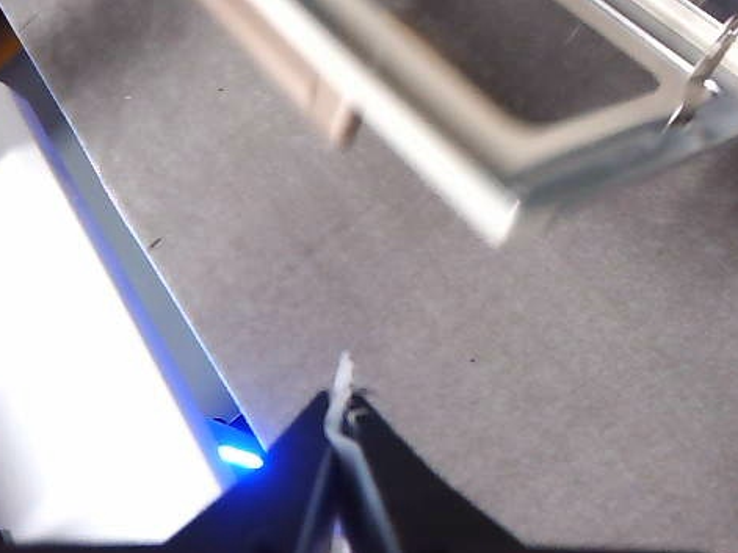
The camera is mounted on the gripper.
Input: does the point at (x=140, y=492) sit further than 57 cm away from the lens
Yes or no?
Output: no
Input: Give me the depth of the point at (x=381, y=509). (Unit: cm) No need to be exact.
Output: 9 cm
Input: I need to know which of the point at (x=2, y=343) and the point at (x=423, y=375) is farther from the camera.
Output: the point at (x=2, y=343)
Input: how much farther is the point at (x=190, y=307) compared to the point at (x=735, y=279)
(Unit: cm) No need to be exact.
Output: 8 cm
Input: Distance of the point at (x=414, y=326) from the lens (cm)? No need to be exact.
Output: 36 cm
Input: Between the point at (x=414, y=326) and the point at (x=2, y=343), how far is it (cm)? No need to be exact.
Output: 26 cm
